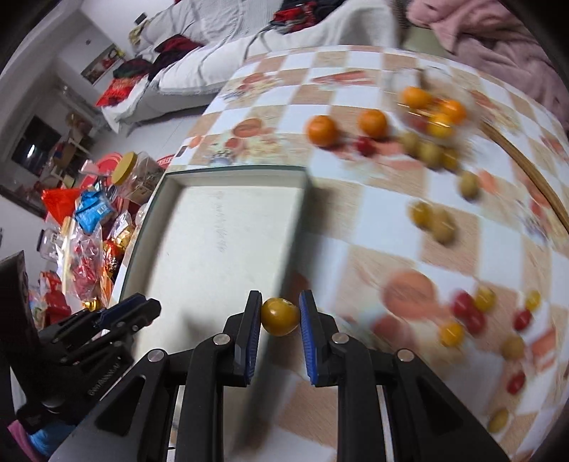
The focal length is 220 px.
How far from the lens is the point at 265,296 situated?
0.651ft

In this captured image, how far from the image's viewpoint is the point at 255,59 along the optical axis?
384 millimetres

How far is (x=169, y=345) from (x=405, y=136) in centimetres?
35.5

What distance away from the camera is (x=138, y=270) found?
254 millimetres

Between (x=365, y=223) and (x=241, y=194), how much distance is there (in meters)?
0.142

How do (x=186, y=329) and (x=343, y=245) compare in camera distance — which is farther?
(x=186, y=329)

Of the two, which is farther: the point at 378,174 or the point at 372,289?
the point at 378,174

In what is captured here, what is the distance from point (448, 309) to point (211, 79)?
1.292m

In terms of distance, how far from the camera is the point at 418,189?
183 mm

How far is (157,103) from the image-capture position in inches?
50.15

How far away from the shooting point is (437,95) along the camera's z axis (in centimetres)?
19.0

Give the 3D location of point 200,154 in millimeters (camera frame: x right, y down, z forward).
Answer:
(-125, -140, 313)

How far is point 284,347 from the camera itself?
18.1cm

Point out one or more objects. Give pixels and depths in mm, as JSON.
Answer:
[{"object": "checkered tablecloth", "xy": [374, 248], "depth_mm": 182}, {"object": "yellow tomato", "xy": [279, 316], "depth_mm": 115}]

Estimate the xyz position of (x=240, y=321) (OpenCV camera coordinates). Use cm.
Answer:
(-1.8, 3.6, 9.4)

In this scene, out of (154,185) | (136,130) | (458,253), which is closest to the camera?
(458,253)

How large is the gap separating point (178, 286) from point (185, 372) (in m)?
0.194

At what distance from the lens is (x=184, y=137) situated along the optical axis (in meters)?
1.393
